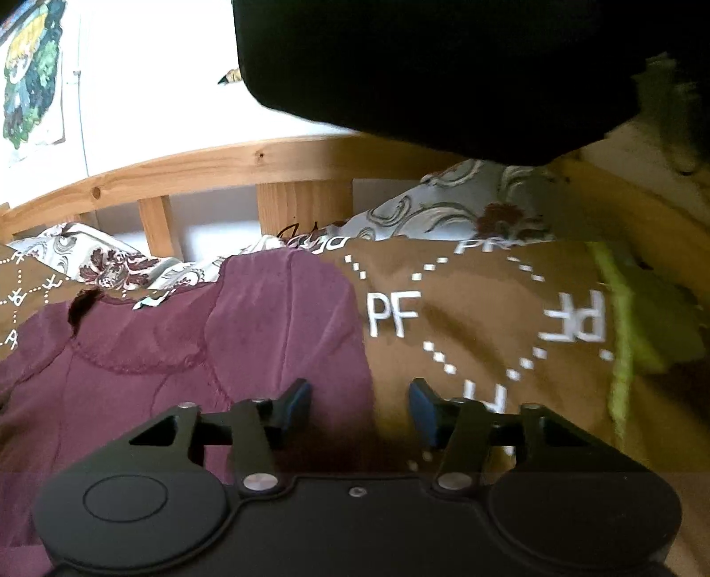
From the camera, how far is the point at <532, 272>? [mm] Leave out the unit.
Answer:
158
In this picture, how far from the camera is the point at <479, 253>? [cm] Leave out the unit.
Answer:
17.8
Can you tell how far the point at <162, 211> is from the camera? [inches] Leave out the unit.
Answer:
15.5
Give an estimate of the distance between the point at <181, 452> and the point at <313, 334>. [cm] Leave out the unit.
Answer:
12.6
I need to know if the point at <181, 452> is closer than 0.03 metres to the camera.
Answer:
No
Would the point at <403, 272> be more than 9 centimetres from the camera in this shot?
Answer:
Yes
